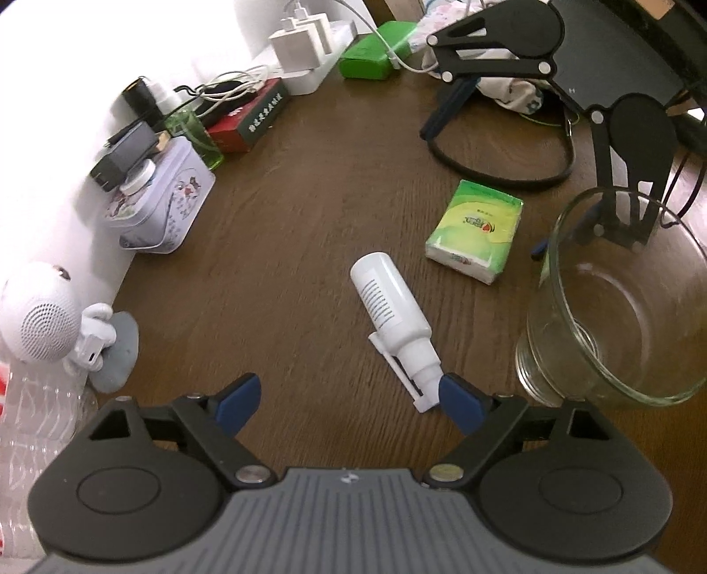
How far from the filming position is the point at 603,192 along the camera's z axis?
9.5cm

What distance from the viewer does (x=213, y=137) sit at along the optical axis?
307 mm

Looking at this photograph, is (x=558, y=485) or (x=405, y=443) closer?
(x=558, y=485)

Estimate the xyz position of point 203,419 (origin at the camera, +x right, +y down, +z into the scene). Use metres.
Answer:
(-0.040, 0.033, 0.078)

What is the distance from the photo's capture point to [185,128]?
273 mm

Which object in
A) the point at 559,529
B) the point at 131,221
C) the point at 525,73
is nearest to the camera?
the point at 559,529

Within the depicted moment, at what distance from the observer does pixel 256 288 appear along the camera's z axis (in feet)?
0.787

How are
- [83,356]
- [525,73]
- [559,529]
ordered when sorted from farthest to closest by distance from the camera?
[83,356] → [525,73] → [559,529]

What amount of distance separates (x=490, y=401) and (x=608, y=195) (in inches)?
3.66

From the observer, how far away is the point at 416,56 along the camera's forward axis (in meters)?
0.326

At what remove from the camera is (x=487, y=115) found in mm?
265

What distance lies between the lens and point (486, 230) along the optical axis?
0.193 meters

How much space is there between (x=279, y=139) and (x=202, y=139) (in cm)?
8.4

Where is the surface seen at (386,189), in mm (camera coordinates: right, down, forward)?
(28, -85, 251)

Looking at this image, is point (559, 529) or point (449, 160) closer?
point (559, 529)

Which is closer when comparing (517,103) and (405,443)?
(405,443)

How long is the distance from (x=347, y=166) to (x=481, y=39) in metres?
0.162

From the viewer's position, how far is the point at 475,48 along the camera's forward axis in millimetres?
143

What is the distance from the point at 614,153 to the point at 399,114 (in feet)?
0.722

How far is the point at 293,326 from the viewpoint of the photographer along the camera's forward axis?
0.717 ft

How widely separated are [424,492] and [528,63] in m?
0.198

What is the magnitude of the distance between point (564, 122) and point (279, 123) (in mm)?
304

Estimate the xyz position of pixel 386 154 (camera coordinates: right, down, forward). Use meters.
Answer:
(0.031, -0.125, 0.268)
